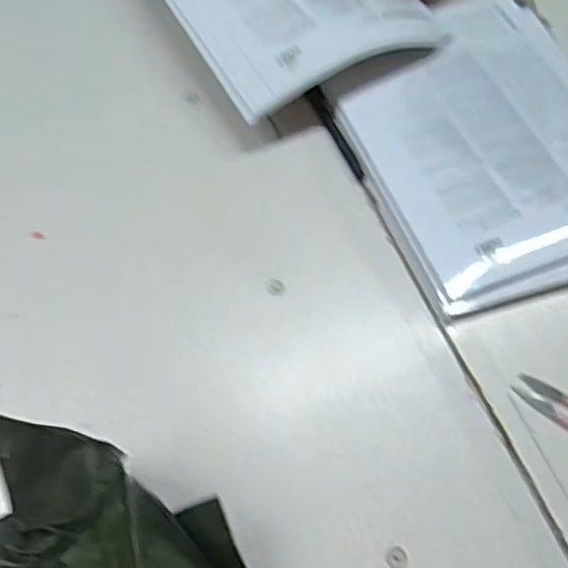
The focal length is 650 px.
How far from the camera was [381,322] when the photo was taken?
52.1cm

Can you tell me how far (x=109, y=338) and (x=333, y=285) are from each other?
18.7 centimetres

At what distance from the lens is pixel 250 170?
1.940ft

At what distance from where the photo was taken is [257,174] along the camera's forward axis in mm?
588

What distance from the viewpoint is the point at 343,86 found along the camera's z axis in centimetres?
61.4

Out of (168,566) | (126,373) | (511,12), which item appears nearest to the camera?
(168,566)

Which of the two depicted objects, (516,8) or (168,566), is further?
(516,8)

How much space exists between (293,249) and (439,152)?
0.516ft

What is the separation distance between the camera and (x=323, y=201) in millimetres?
574

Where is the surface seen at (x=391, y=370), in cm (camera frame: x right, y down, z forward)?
(8.2, 6.6, 50.4)

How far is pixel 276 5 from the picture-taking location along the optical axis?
1.999 feet

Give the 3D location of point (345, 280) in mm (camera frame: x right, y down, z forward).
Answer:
(50, -3, 539)

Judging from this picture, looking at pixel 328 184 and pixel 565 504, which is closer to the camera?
pixel 565 504

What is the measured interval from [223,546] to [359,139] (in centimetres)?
36.8

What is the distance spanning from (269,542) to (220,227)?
260 mm

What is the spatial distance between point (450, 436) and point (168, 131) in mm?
369

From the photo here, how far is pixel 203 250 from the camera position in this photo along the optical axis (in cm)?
56.0

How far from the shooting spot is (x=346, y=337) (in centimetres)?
51.6

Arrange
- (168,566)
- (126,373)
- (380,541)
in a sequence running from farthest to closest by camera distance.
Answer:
(126,373) → (380,541) → (168,566)

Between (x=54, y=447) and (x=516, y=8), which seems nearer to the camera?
(x=54, y=447)

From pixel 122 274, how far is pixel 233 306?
0.101 m

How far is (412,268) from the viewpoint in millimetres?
544

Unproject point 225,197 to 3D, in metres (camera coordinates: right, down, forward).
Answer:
(-0.052, -0.077, 0.580)
